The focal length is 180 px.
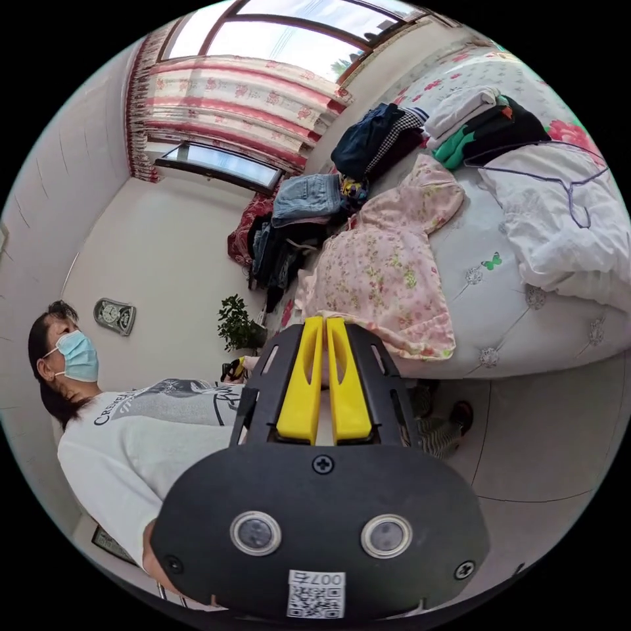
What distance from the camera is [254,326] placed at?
5.342 feet

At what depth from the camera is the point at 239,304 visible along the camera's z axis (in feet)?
5.29

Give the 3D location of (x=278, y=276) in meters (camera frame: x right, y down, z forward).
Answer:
(-0.309, -0.371, 1.454)

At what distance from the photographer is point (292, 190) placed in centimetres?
89.4

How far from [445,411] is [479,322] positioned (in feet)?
3.33

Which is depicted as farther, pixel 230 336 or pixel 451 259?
pixel 230 336

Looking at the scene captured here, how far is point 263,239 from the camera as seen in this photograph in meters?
1.20

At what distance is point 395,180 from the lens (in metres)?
0.60

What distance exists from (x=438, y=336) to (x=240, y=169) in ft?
8.74

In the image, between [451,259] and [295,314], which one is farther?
[295,314]

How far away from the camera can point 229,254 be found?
2.07 metres

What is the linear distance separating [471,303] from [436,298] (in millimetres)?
84

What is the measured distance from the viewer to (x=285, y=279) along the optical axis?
1477 mm

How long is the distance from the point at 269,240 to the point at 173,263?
1.45 meters

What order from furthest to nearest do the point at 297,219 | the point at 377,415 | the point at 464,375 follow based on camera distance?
the point at 297,219, the point at 464,375, the point at 377,415

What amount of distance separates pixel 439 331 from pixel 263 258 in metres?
1.26

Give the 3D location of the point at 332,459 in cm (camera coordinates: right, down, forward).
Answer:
(0.5, 4.1, 4.7)

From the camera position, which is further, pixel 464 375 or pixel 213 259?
pixel 213 259

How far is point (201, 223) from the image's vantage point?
191.5cm

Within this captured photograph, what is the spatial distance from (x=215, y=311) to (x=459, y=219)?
2173mm

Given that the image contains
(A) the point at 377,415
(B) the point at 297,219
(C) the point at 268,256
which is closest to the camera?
(A) the point at 377,415

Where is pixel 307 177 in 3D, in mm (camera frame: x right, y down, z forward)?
(-54, -851, 893)

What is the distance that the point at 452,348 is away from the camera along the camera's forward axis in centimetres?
30.1
